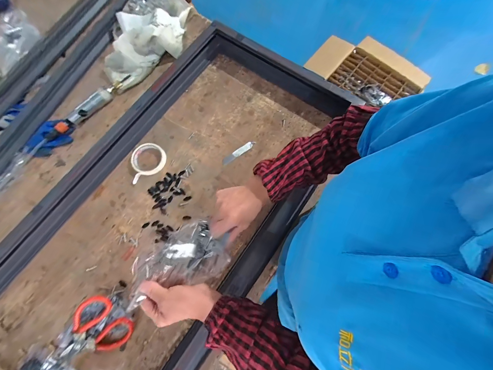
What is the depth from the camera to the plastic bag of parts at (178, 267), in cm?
41.1
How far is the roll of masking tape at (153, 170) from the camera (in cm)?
64.0
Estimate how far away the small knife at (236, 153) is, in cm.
65.6
